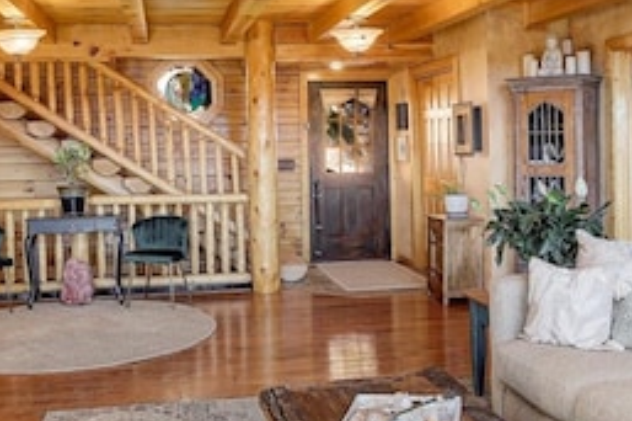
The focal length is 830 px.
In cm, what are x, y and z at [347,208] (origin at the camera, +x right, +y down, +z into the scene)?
(35, -4, 933)

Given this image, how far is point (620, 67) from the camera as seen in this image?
5877 mm

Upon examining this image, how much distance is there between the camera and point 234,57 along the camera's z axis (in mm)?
7962

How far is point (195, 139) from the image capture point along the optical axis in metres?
8.76

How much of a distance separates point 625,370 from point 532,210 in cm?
118

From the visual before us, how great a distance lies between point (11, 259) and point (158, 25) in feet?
9.09

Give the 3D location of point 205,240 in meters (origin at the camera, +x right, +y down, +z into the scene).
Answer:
(-1.03, 0.26, 7.69)

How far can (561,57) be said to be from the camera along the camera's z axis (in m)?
6.06

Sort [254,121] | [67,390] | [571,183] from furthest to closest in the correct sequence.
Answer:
[254,121]
[571,183]
[67,390]

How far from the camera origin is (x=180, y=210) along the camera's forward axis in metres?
7.58

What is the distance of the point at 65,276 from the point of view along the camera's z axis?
6.97 meters

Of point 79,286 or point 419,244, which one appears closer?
point 79,286

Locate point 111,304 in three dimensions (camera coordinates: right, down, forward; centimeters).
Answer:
(-169, 76, 689)

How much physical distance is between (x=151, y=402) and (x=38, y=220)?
9.76 ft

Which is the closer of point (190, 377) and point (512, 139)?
point (190, 377)

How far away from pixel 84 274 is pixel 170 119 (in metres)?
1.92

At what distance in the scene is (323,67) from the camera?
8919 mm

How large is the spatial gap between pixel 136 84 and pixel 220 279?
217cm

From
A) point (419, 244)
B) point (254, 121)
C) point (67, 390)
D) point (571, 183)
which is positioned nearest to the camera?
point (67, 390)

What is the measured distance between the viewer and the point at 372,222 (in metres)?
9.37

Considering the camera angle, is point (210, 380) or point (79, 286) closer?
point (210, 380)

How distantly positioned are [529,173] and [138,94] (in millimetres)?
3870

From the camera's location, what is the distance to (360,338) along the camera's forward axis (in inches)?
222
